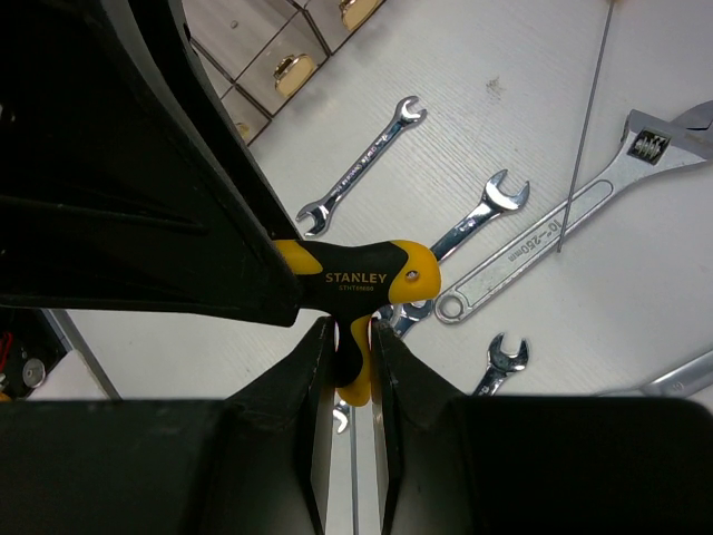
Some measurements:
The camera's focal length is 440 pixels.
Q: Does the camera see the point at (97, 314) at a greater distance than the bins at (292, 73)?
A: yep
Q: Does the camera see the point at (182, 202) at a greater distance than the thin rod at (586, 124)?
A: nope
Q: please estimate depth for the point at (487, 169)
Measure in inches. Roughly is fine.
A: The depth is 14 inches.
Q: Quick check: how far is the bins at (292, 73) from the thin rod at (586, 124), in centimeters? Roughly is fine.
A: About 23 centimeters, straight-line.
